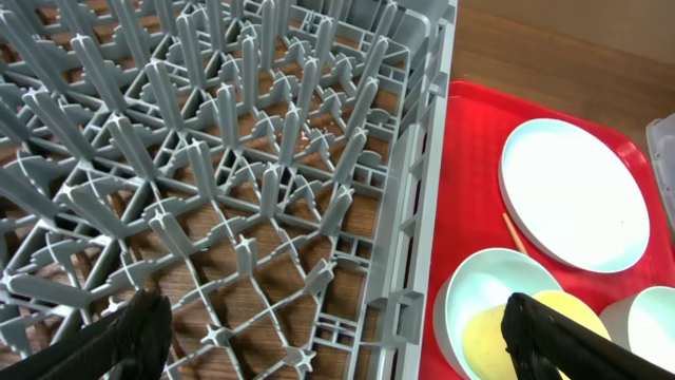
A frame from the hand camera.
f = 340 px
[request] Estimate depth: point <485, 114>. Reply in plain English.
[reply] Point <485, 114> has a depth from the camera of 42.1cm.
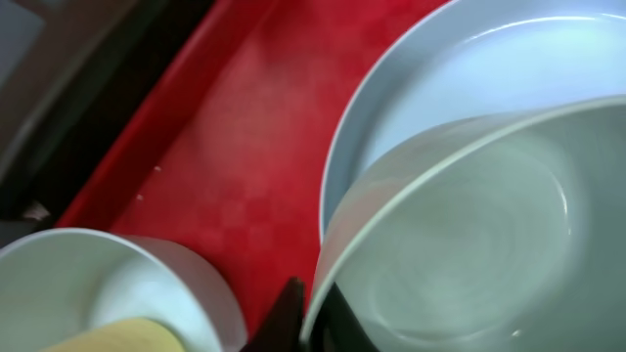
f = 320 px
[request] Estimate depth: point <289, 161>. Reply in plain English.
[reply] Point <289, 161> has a depth from the camera of 14.8cm.
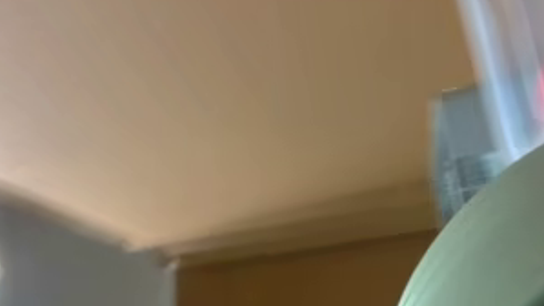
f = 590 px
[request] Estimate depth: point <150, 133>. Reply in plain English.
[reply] Point <150, 133> has a depth from the camera of 87.4cm.
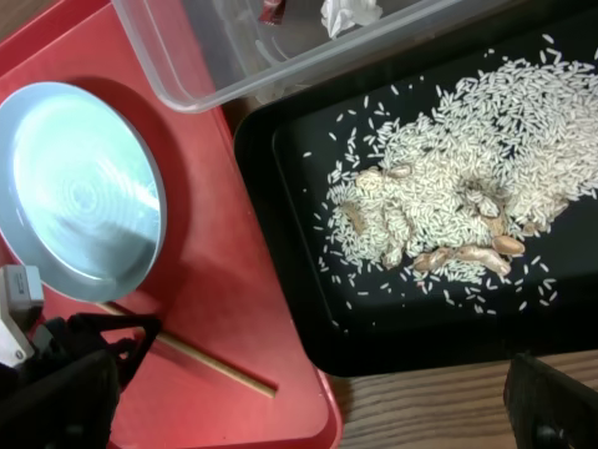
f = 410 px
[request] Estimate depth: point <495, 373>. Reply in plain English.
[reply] Point <495, 373> has a depth from the camera of 27.9cm.
